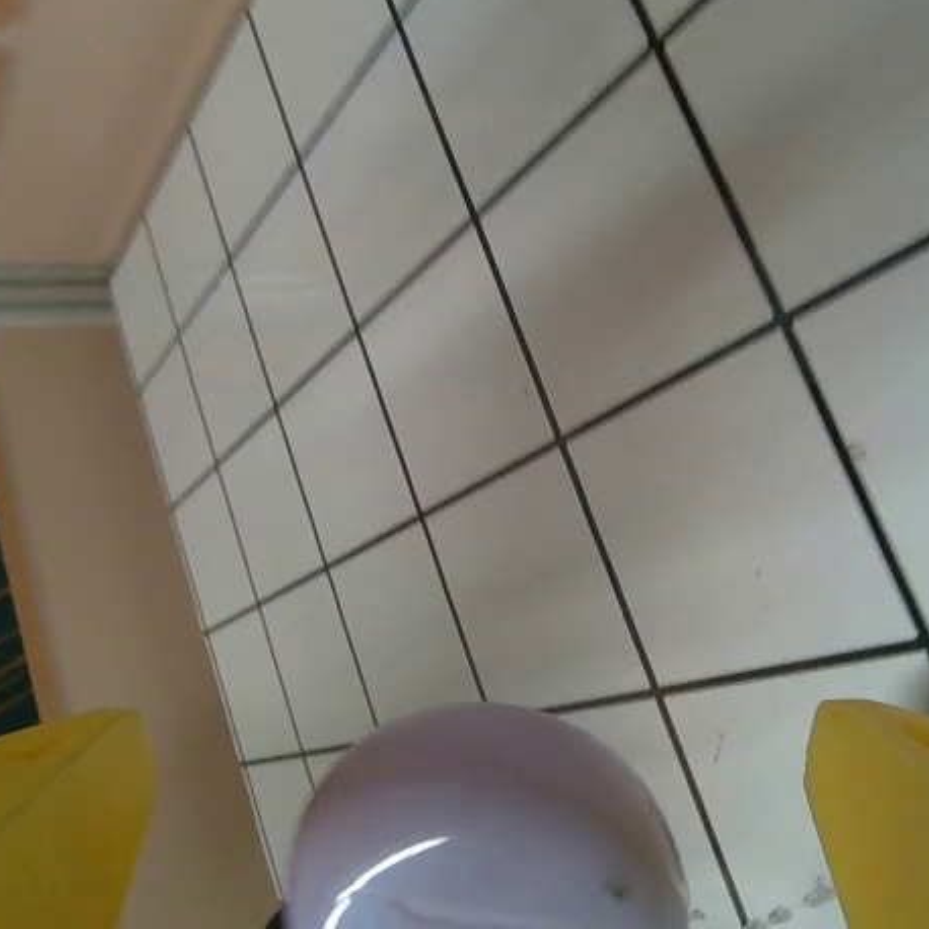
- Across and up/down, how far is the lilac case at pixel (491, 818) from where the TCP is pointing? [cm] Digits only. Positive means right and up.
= [0.2, -0.5]
